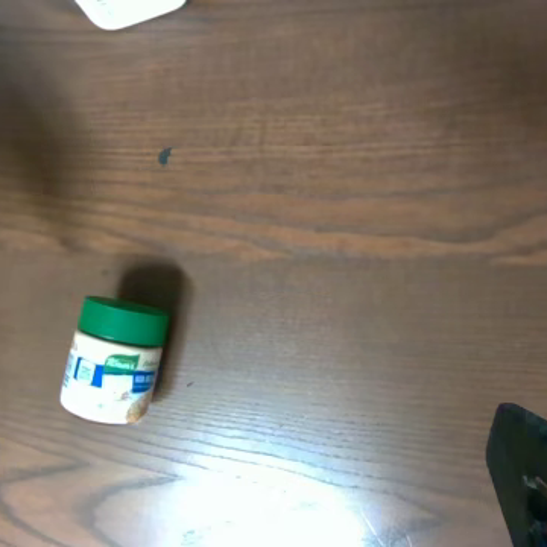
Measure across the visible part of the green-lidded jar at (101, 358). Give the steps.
Physical size ~ 6.3 cm
Endpoints: (70, 351), (155, 372)
Size in the image = sqrt((155 - 70)**2 + (372 - 351)**2) = 88 px
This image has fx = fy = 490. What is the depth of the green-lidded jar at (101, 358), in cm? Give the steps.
Distance from the camera = focal length * physical size / size in the image = 490 * 6.3 / 88 = 35.1 cm
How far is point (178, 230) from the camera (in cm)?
40.9
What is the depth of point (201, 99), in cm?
41.2
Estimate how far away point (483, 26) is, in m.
0.35
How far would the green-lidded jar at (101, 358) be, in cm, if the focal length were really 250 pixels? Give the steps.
Distance from the camera = focal length * physical size / size in the image = 250 * 6.3 / 88 = 17.9 cm
